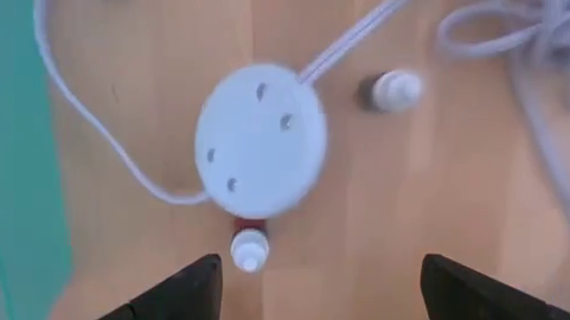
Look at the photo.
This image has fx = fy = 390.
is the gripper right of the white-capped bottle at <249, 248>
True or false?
True.
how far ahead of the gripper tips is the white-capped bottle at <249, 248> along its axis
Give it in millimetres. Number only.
65
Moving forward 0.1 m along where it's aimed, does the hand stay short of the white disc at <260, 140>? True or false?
False.
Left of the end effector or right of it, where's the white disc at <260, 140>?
left
